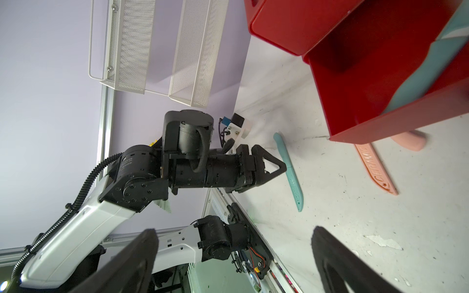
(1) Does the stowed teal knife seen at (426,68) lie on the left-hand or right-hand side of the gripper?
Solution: Right.
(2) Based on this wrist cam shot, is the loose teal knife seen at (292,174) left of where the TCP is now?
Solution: No.
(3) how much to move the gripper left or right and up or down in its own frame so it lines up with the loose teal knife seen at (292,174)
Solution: 12.8 centimetres right; 12.6 centimetres down.
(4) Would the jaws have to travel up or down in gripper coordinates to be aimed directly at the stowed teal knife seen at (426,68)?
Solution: Up.
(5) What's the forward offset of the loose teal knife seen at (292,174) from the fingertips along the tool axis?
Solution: 22.7 centimetres.
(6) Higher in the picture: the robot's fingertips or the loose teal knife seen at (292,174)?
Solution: The loose teal knife seen at (292,174).
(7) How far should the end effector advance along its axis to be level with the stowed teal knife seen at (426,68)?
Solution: 9.5 centimetres.
